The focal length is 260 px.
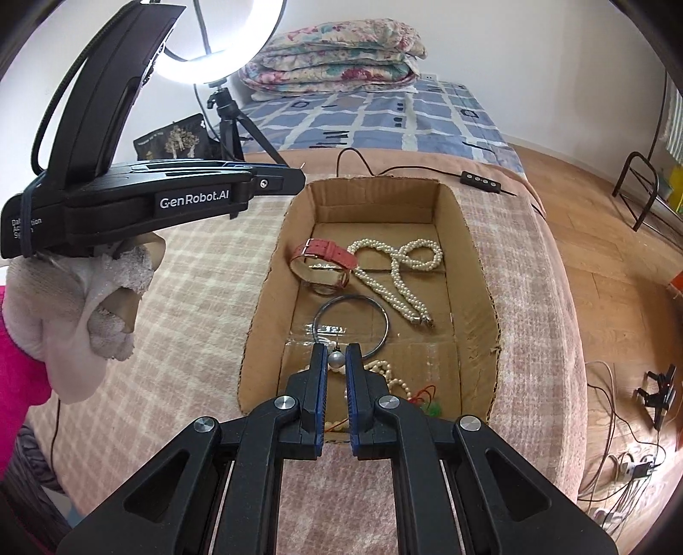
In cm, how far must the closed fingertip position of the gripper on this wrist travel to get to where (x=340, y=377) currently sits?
8.5

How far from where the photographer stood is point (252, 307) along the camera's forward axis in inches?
10.39

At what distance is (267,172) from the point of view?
0.138m

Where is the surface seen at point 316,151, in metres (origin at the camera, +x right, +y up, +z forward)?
(-0.036, 0.252, 0.458)

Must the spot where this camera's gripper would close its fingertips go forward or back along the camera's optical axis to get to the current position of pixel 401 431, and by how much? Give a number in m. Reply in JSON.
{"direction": "back", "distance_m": 0.065}

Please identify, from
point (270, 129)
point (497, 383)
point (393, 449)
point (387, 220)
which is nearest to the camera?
point (393, 449)

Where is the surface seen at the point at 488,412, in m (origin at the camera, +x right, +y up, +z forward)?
(0.092, -0.078, 0.125)

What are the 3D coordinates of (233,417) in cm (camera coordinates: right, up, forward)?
(-9.0, -11.8, 19.8)

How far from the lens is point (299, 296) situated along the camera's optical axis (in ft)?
0.863

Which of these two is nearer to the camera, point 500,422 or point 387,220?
point 500,422

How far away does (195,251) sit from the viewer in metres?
0.333

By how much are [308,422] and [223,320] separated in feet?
0.714

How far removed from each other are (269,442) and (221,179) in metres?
0.093

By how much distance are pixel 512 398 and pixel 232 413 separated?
0.247 meters

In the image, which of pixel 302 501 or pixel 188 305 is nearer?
pixel 302 501

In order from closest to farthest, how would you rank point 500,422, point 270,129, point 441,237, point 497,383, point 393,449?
1. point 393,449
2. point 497,383
3. point 500,422
4. point 441,237
5. point 270,129

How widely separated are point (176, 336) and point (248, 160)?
1.273ft

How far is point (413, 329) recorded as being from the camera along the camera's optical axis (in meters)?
0.225

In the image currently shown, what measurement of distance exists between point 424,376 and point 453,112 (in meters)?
0.819

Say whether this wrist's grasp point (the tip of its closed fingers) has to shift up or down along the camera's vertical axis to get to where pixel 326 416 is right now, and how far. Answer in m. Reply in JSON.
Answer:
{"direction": "down", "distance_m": 0.067}

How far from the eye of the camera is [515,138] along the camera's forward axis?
1.089m

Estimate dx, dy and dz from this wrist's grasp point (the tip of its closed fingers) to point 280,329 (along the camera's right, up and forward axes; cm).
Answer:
(-4.9, -0.3, 9.4)

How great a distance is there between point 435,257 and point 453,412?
6.13 inches

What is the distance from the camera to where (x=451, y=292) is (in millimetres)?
237

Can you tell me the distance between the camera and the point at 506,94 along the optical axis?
0.911m

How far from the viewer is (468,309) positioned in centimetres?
20.0

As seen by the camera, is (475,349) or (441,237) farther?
(441,237)
